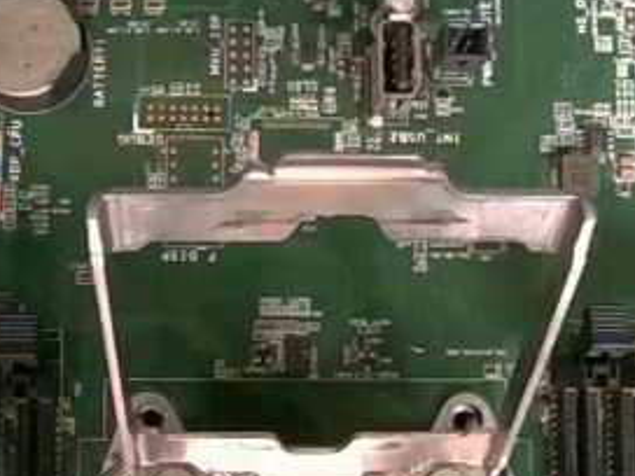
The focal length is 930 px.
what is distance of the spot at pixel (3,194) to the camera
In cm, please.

16.5 centimeters

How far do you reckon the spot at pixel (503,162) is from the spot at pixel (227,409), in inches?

2.7 inches

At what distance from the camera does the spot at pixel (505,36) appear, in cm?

17.8 centimeters

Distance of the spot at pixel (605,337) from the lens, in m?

0.150 meters

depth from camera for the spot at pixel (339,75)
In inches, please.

6.8 inches

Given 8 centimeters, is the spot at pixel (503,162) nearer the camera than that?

no

